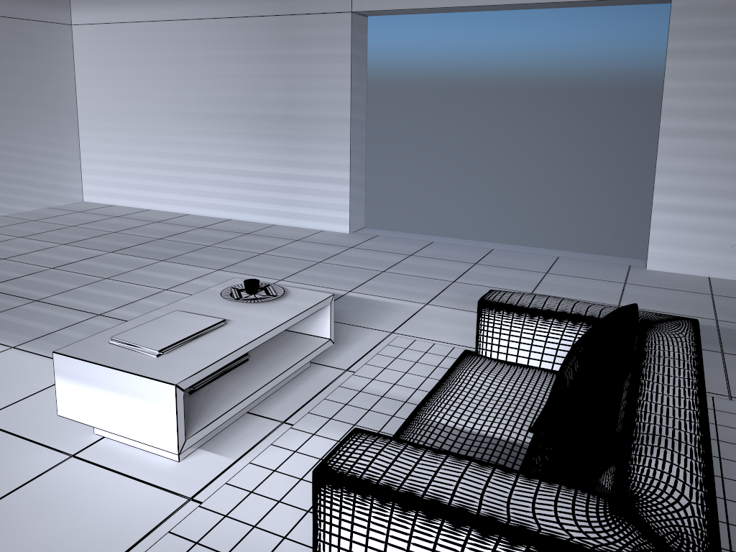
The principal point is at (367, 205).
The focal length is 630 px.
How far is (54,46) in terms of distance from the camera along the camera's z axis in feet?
25.1

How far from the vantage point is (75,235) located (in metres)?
6.33

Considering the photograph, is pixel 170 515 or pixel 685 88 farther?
pixel 685 88

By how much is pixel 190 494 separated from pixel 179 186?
18.3 ft

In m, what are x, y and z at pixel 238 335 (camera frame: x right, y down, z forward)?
(-0.57, 0.57, 2.78)

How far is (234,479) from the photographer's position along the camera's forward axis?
2.38 meters

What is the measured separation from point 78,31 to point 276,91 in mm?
2983

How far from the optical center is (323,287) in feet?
15.6

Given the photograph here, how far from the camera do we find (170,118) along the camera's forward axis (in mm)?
7400

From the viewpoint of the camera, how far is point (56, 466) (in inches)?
96.8

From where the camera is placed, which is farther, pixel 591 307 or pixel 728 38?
pixel 728 38

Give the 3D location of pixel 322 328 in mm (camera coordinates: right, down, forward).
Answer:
(-244, 655, 3386)

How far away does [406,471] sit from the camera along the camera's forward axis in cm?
153

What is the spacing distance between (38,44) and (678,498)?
315 inches

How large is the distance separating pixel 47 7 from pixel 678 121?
6.97 metres

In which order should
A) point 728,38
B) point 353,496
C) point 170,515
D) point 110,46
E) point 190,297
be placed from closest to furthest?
point 353,496
point 170,515
point 190,297
point 728,38
point 110,46

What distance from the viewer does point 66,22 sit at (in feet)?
25.6

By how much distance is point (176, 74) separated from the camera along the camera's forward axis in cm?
726

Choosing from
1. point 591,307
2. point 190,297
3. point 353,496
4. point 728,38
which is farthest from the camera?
point 728,38

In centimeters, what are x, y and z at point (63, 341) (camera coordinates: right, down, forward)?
(-176, 79, 367)

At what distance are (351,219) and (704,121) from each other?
11.0ft

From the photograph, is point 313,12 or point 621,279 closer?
point 621,279

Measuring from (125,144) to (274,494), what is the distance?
6.34 m
